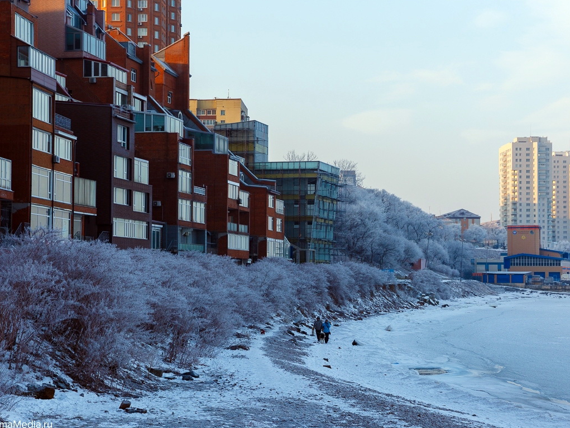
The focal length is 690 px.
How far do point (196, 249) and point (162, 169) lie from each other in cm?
837

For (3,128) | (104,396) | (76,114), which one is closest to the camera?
(104,396)

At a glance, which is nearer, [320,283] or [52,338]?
[52,338]

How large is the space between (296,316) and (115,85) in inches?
1046

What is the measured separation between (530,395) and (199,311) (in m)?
16.9

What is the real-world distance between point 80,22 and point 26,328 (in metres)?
54.7

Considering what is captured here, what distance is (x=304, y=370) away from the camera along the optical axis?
3367 centimetres

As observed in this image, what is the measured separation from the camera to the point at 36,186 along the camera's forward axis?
41615 mm

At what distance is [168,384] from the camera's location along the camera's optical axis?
2568 centimetres

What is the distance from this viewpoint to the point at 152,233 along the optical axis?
6052cm

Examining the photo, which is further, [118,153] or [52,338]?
[118,153]

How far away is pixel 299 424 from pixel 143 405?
477 cm

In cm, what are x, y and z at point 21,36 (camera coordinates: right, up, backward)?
(-1633, 1102, -4324)

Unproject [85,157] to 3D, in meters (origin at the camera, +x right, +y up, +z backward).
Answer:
(-14.94, 4.25, -52.21)

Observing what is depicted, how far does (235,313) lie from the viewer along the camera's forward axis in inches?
1697

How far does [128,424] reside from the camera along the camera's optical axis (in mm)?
18568

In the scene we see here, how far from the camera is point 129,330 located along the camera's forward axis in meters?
25.6

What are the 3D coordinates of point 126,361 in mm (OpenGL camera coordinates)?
(-5452, -5060, -23923)

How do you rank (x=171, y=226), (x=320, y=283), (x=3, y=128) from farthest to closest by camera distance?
(x=320, y=283)
(x=171, y=226)
(x=3, y=128)

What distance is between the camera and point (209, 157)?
73.3 metres

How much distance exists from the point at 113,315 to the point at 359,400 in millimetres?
9674

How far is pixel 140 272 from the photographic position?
29.2 m

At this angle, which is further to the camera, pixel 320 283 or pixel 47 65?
pixel 320 283
